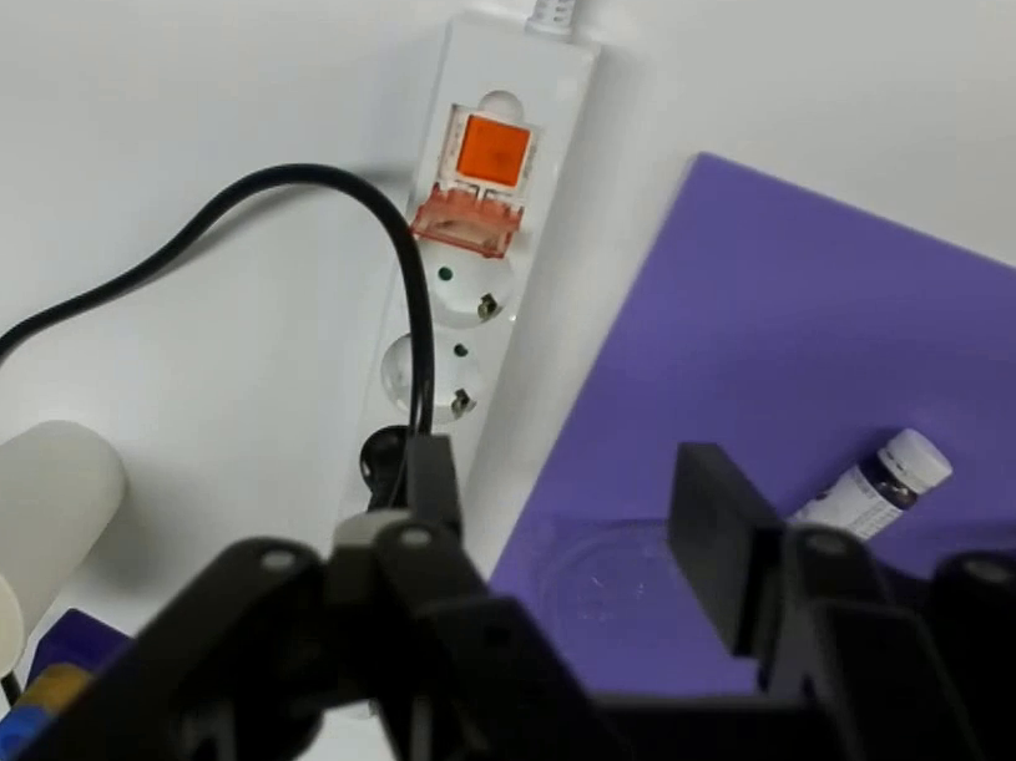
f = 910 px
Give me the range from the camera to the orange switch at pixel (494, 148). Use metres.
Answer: Close to 0.313m.
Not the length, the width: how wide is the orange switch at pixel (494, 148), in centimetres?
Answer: About 2.2cm across.
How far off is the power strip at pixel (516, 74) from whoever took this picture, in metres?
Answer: The camera is 0.298m from the power strip at pixel (516, 74).
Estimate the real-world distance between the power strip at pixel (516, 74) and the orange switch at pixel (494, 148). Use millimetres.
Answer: Approximately 26mm.
